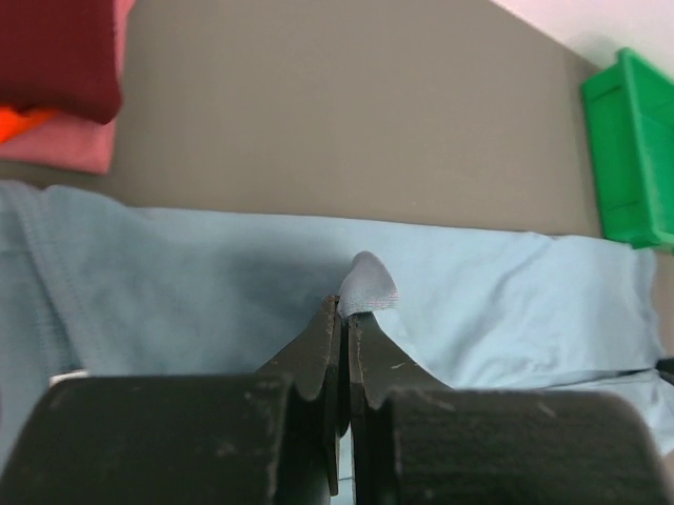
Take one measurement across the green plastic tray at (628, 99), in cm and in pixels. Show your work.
Real size: about 24.0 cm
Opposite edges: (627, 48), (627, 242)
Size in pixels = 242 - 48 = 194 px
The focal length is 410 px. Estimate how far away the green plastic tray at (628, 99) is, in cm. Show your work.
Depth = focal length * real size / size in pixels = 410 * 24.0 / 194 = 50.7 cm
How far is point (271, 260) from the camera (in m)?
0.262
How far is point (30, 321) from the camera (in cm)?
19.5
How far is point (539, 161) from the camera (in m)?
0.463
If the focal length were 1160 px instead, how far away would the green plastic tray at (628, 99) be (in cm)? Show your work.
Depth = focal length * real size / size in pixels = 1160 * 24.0 / 194 = 143.5 cm
